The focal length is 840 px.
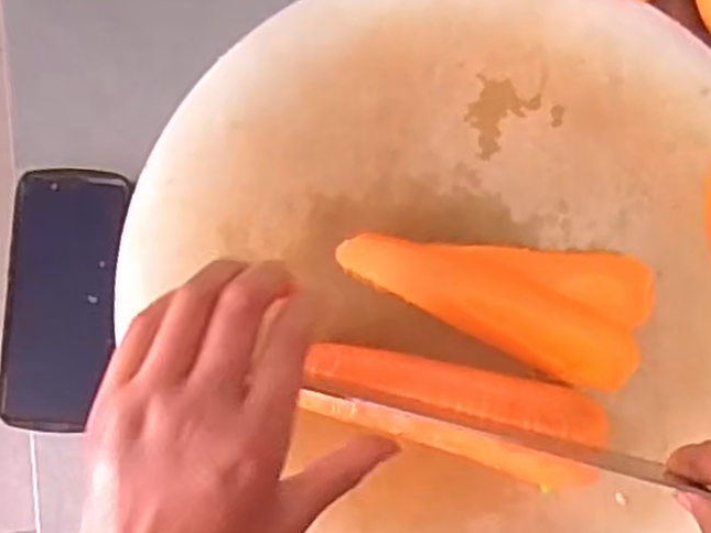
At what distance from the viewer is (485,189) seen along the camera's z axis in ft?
1.666

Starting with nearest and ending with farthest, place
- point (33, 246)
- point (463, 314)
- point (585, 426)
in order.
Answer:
point (585, 426) < point (463, 314) < point (33, 246)

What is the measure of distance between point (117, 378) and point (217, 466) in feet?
0.177

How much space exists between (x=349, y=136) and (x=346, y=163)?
0.057ft

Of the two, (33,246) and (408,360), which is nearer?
(408,360)

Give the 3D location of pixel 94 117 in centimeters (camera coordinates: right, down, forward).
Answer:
(-17.5, -10.0, 56.4)

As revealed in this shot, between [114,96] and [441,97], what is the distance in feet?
0.721

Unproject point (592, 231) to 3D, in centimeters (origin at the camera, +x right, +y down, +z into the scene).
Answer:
(14.0, -2.1, 49.8)

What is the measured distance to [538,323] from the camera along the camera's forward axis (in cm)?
48.9

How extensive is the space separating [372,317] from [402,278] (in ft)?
0.099

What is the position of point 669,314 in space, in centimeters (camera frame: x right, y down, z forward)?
(18.3, 2.8, 49.0)

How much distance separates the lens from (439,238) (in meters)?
0.506

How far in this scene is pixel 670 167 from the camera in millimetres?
502

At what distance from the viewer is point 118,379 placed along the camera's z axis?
0.323 metres

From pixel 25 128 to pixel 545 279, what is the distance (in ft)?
1.185

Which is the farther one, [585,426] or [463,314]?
[463,314]

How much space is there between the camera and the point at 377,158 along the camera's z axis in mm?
518

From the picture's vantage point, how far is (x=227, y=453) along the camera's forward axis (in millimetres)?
306

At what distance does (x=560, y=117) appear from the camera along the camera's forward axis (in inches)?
19.96

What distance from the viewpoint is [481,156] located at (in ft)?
1.673

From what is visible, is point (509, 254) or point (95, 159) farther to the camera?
point (95, 159)

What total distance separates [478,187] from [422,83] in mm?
74

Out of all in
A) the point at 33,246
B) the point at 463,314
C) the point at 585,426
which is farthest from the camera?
the point at 33,246
